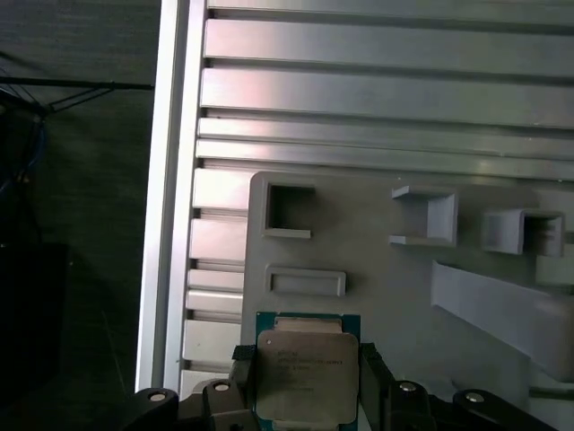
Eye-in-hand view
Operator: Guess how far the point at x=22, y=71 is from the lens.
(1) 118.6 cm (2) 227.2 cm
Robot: (1)
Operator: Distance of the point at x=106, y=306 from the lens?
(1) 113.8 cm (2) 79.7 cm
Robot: (1)
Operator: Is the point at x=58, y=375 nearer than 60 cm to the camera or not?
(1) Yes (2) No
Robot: (2)
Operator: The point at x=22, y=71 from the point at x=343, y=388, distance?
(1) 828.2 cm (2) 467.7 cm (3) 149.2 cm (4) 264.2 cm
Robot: (3)
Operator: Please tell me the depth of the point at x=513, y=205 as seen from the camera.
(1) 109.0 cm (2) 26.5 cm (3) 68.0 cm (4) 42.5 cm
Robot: (2)
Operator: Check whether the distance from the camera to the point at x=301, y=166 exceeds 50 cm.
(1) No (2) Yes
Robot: (1)
